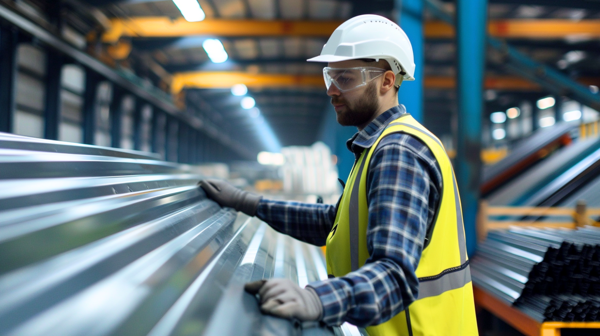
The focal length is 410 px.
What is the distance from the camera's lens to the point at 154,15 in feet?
26.7

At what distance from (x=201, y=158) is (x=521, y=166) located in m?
11.4

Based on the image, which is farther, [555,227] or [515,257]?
[555,227]

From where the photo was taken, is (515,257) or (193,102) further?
(193,102)

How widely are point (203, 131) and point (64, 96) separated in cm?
825

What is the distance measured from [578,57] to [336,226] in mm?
13517

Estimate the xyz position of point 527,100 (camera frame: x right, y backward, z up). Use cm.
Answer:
(928, -1659, 276)

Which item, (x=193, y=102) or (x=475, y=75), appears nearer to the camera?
(x=475, y=75)

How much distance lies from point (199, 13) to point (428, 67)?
24.5 ft

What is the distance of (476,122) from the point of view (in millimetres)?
4359

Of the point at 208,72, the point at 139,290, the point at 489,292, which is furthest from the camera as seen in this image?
the point at 208,72

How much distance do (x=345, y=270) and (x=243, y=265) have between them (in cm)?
34

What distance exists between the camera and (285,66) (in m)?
12.3

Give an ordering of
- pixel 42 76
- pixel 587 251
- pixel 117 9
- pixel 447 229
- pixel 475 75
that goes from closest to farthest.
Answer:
pixel 447 229 < pixel 587 251 < pixel 475 75 < pixel 42 76 < pixel 117 9

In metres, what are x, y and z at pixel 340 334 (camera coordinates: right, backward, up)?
(0.13, -1.27, -0.52)

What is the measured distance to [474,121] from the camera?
14.3ft

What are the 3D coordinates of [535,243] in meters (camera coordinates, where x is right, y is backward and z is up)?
(1.77, -3.05, -0.57)

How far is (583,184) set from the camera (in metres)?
6.52

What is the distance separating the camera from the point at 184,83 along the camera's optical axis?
11.8 metres

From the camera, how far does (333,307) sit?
0.98m

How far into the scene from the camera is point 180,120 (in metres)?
12.3

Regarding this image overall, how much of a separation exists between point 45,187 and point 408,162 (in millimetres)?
941

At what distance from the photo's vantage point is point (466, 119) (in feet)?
14.4
